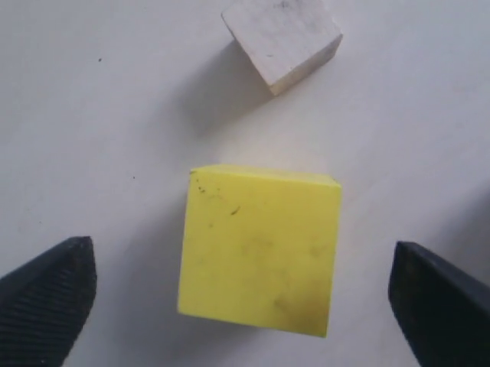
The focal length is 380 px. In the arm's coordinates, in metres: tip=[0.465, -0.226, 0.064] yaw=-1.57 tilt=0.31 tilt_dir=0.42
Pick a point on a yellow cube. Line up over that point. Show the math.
Yellow cube: pixel (261, 235)
Spot straight below the gripper: (256, 244)
Error right in the image ≈ 0.002 m
Error up in the image ≈ 0.004 m
Image right, in the arm's axes = (cos(yaw), sin(yaw)) = (cos(-1.57), sin(-1.57)) = (0.001, -1.000)
Image up, in the arm's axes = (-sin(yaw), cos(yaw)) = (1.000, 0.001)
Move = error right × image right + error up × image up = 0.002 × (0.001, -1.000) + 0.004 × (1.000, 0.001) = (0.004, -0.002) m
New position = tip + move = (0.465, -0.226) + (0.004, -0.002) = (0.469, -0.228) m
Distance to move = √(0.004² + (-0.002)²) = 0.004 m
Lined up already (within 0.02 m)? 0.004 < 0.02, so yes
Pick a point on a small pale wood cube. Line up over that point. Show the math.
Small pale wood cube: pixel (288, 37)
Spot straight below the gripper: (256, 244)
Error right in the image ≈ 0.011 m
Error up in the image ≈ 0.083 m
Image right, in the arm's axes = (cos(yaw), sin(yaw)) = (cos(-1.57), sin(-1.57)) = (0.001, -1.000)
Image up, in the arm's axes = (-sin(yaw), cos(yaw)) = (1.000, 0.001)
Move = error right × image right + error up × image up = 0.011 × (0.001, -1.000) + 0.083 × (1.000, 0.001) = (0.083, -0.011) m
New position = tip + move = (0.465, -0.226) + (0.083, -0.011) = (0.548, -0.237) m
Distance to move = √(0.083² + (-0.011)²) = 0.084 m
Lined up already (within 0.02 m)? 0.084 ≥ 0.02, so no
